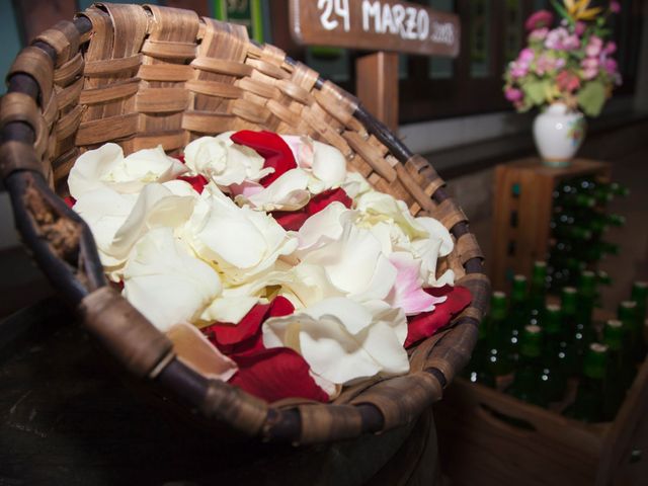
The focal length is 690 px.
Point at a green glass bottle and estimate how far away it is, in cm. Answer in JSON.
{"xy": [616, 369], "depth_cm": 159.0}
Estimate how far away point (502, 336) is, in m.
1.699
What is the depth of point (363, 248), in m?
0.958
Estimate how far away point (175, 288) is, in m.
0.867
